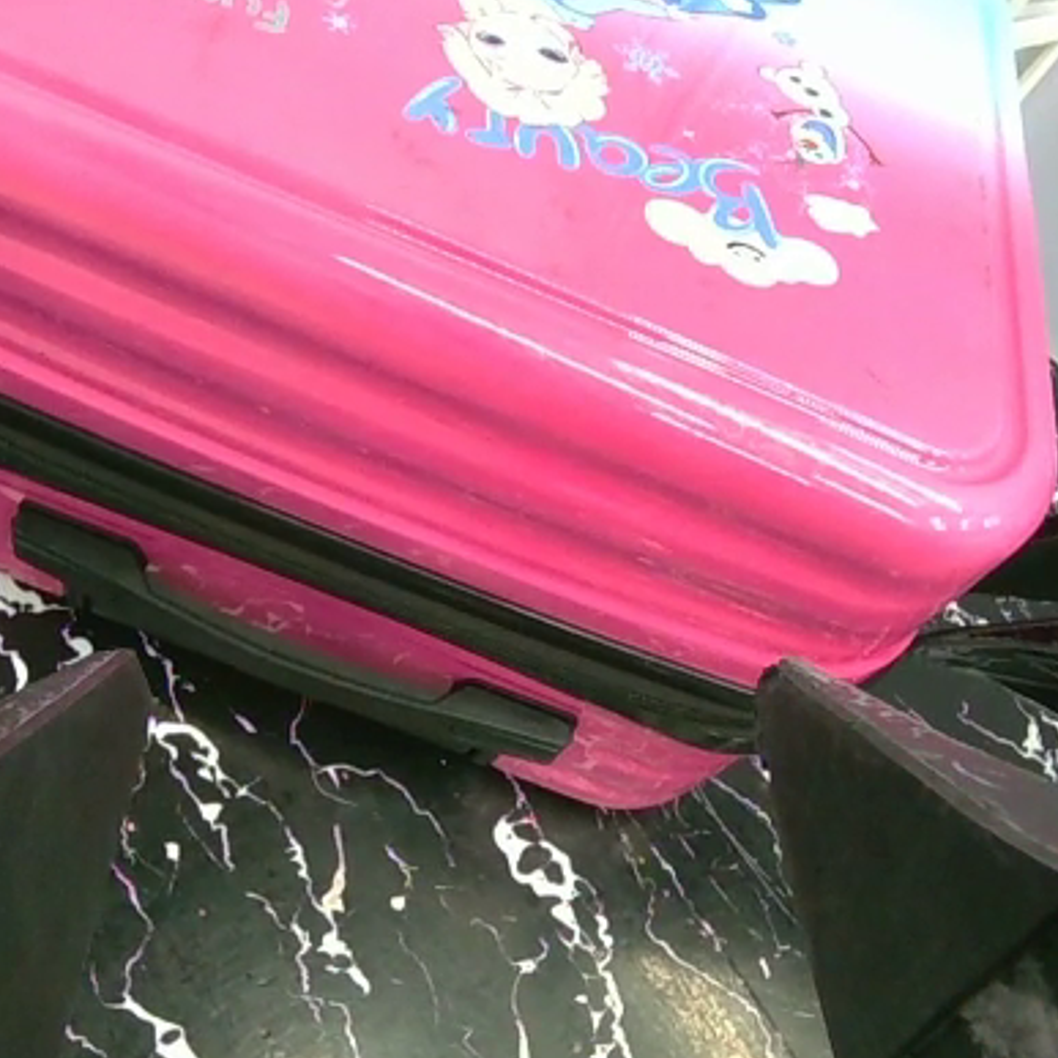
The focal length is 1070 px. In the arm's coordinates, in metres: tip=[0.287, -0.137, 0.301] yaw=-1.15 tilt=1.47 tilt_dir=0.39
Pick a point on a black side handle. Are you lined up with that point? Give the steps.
Black side handle: at (474, 720)
Going straight down, the gripper lands at: (214, 1035)
Offset right in the picture ≈ 0.073 m
Offset up in the picture ≈ 0.100 m
Picture right, in the arm's axes = (cos(yaw), sin(yaw)) = (cos(-1.15), sin(-1.15)) = (0.408, -0.913)
Picture up, in the arm's axes = (-sin(yaw), cos(yaw)) = (0.913, 0.408)
Move = offset right * picture right + offset up * picture up = 0.073 * (0.408, -0.913) + 0.100 * (0.913, 0.408) = (0.121, -0.026) m
New position = tip + move = (0.287, -0.137) + (0.121, -0.026) = (0.408, -0.163) m
Length of the move = sqrt(0.121^2 + (-0.026)^2) = 0.124 m
Lined up (within 0.02 m)? 0.124 >= 0.02, so no
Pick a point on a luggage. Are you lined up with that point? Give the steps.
Luggage: at (474, 304)
Going straight down, the gripper lands at: (214, 1035)
Offset right in the picture ≈ 0.021 m
Offset up in the picture ≈ 0.135 m
Picture right, in the arm's axes = (cos(yaw), sin(yaw)) = (cos(-1.15), sin(-1.15)) = (0.408, -0.913)
Picture up, in the arm's axes = (-sin(yaw), cos(yaw)) = (0.913, 0.408)
Move = offset right * picture right + offset up * picture up = 0.021 * (0.408, -0.913) + 0.135 * (0.913, 0.408) = (0.132, 0.036) m
New position = tip + move = (0.287, -0.137) + (0.132, 0.036) = (0.419, -0.101) m
Length of the move = sqrt(0.132^2 + 0.036^2) = 0.137 m
Lined up (within 0.02 m)? 0.137 >= 0.02, so no
